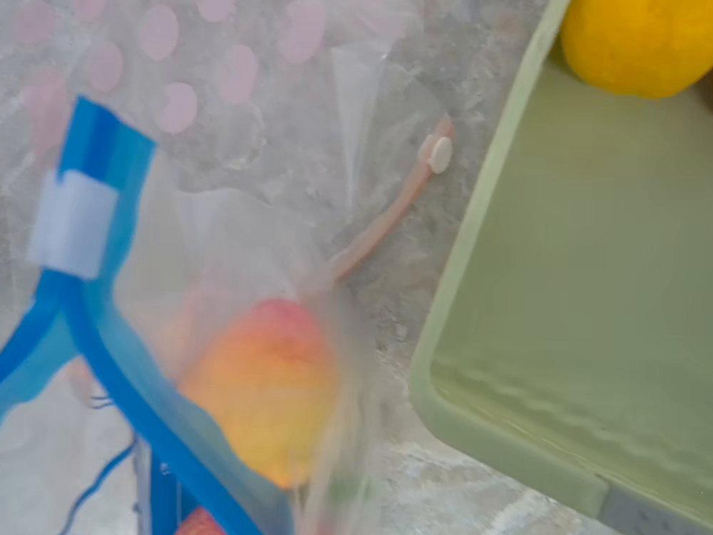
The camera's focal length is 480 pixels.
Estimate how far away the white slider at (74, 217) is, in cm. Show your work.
Real size ≈ 1.6 cm
Opposite edges: (61, 271), (86, 174)
Apparent size = √((86 - 61)² + (271 - 174)²) = 100 px
Depth = focal length × real size / apparent size = 480 × 1.6 / 100 = 7.7 cm
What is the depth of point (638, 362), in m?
0.22
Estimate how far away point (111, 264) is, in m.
0.09
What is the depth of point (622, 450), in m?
0.22
